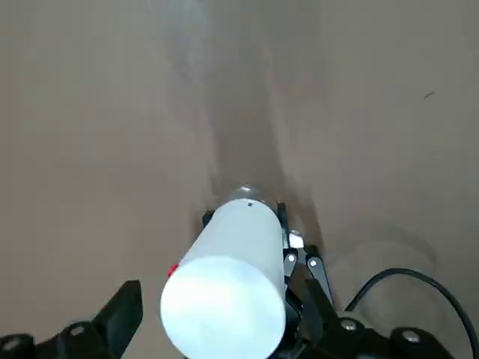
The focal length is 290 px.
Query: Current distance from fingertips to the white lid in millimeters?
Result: 32
